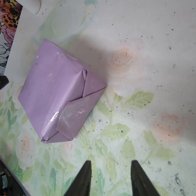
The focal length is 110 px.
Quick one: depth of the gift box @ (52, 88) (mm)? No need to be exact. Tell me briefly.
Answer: Looks like 194 mm.
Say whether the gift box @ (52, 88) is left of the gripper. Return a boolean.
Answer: true
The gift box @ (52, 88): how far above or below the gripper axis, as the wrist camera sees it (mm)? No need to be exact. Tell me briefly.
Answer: Just 23 mm up.
